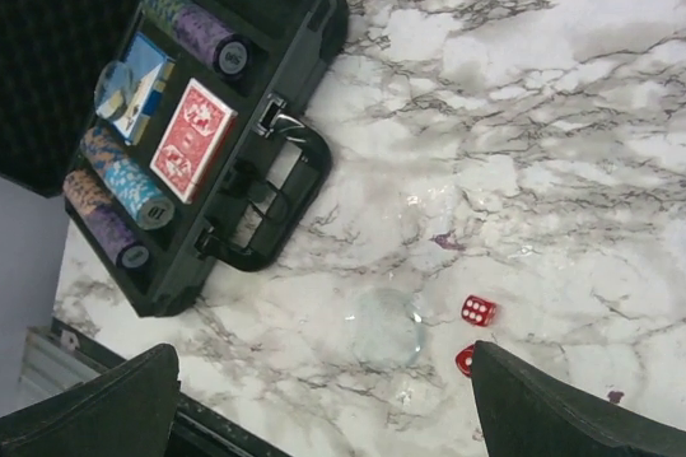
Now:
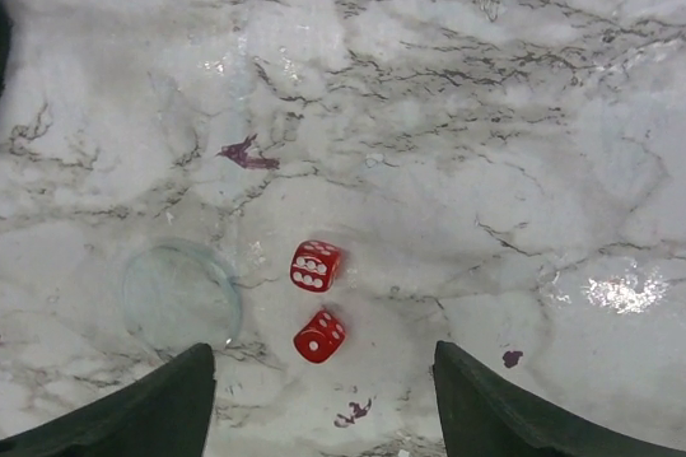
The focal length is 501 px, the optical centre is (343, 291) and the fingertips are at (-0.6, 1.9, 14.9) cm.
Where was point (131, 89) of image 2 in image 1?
[387, 201]
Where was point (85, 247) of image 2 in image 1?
[334, 290]
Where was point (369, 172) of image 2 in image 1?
[523, 256]
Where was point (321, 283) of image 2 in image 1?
[480, 326]
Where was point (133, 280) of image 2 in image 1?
[357, 313]
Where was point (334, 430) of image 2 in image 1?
[470, 443]
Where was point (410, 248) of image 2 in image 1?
[544, 307]
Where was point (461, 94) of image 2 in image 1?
[586, 213]
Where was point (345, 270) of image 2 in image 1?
[497, 319]
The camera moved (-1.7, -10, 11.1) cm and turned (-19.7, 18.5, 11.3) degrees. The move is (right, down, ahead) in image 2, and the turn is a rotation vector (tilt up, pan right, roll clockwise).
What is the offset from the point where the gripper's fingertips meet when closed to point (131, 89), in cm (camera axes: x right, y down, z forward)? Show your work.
Match in image 1: (387, 201)
Lens distortion: small
Corrected for the turn = (387, 201) rotated by (19.7, -18.5, -11.3) degrees = (175, 5)
Shift in y = 5 - 89 = -84 px
Pixels from centre = 5 - 291 = -286 px
Depth = (focal length × move down - pixels from centre × move ahead) / shift = (501 × (-10) - (-286) × 11.1) / (-84) = (-5010 - (-3174.6)) / (-84) = -1835.4 / (-84) = 21.9 cm
Right of the camera ≈ -9.4 cm
Down from the camera ≈ -8.9 cm
From the fingertips = (right, down, depth) - fingertips = (-9.4, -8.9, 21.9) - (-0.6, 1.9, 14.9) = (-8.8, -10.8, 7.0) cm
If I closed now, would that point be between the fingertips? no
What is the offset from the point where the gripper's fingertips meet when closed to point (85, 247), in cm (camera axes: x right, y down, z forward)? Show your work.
Match in image 1: (334, 290)
Lens distortion: small
Corrected for the turn = (334, 290) rotated by (19.7, -18.5, -11.3) degrees = (140, 124)
Shift in y = 124 - 247 = -123 px
Pixels from centre = 124 - 291 = -167 px
Depth = (focal length × move down - pixels from centre × move ahead) / shift = (501 × (-10) - (-167) × 11.1) / (-123) = (-5010 - (-1853.7)) / (-123) = -3156.3 / (-123) = 25.7 cm
Right of the camera ≈ -13.4 cm
Down from the camera ≈ -2.3 cm
From the fingertips = (right, down, depth) - fingertips = (-13.4, -2.3, 25.7) - (-0.6, 1.9, 14.9) = (-12.8, -4.2, 10.8) cm
If I closed now, would that point be between the fingertips? no
